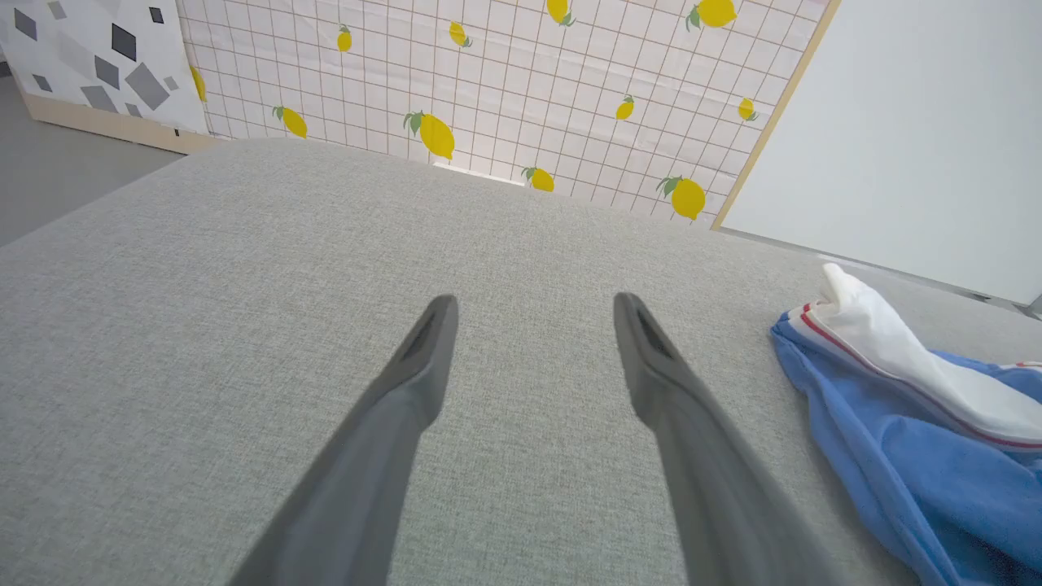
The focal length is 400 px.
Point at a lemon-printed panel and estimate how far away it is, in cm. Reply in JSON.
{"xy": [528, 80], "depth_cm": 79.6}
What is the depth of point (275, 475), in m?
0.15
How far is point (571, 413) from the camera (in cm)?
19.7
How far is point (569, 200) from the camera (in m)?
0.42
